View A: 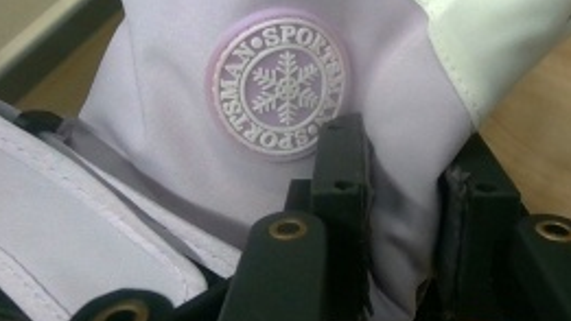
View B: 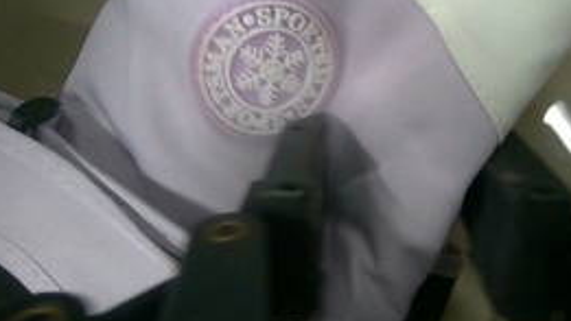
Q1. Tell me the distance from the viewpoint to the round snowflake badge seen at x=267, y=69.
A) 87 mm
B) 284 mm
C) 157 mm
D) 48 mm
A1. A

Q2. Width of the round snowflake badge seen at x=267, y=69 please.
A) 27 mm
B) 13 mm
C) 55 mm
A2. A

